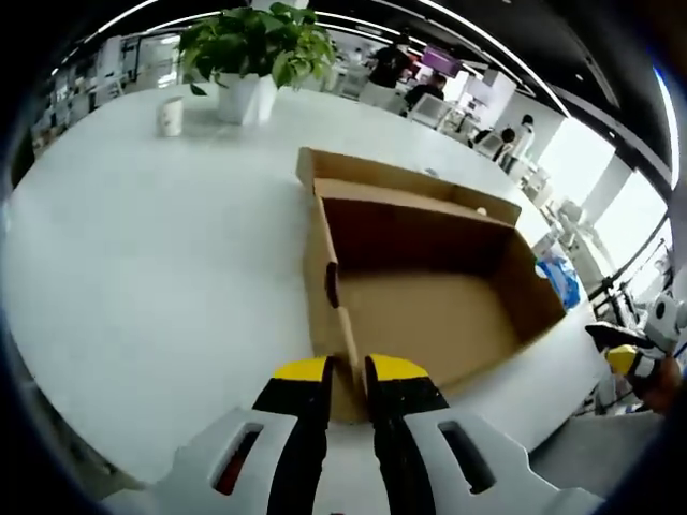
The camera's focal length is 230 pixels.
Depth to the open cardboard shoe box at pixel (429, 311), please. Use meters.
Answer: I'd estimate 0.235m.
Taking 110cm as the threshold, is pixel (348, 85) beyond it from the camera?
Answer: yes
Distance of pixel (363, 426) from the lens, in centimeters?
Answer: About 14.8cm.
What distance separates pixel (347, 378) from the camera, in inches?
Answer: Roughly 3.9in.
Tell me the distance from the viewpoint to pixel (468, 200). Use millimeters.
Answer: 359mm from the camera.
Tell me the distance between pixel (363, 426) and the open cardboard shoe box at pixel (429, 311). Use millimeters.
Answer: It's about 140mm.
